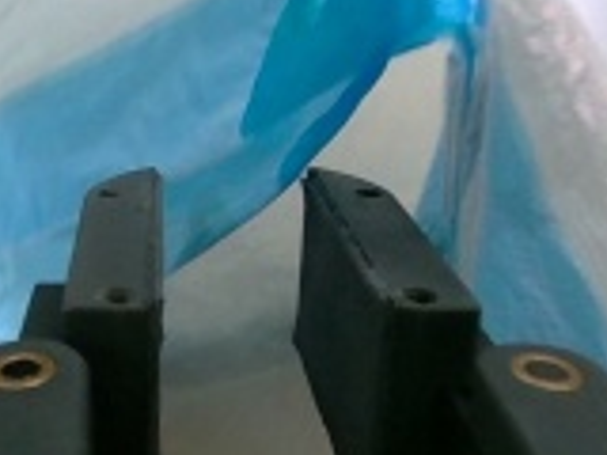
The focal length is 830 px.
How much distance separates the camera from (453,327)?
77 millimetres

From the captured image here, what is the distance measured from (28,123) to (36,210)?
1.6 cm

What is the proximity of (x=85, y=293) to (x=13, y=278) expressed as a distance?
0.239 feet

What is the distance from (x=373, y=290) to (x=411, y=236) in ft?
0.039

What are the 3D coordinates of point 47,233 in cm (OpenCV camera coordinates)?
(-4.5, 0.1, 13.8)

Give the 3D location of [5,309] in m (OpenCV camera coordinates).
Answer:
(-0.051, 0.014, 0.136)

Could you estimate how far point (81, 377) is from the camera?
0.064m

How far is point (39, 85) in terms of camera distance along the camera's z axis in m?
0.138

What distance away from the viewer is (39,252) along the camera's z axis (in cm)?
13.9

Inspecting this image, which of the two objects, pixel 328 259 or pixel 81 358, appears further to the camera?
pixel 328 259

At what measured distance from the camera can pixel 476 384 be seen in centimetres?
7.4

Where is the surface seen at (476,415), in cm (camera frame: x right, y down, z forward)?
(1.4, 1.6, 7.3)

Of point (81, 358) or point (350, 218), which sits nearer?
point (81, 358)

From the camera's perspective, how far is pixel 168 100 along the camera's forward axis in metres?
0.135

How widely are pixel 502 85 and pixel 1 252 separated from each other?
0.088 meters

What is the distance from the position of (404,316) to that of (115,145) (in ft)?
0.249

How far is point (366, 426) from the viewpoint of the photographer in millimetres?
81

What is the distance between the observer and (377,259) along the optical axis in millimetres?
84

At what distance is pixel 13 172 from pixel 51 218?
1.1 cm

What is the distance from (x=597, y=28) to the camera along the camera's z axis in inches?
69.10
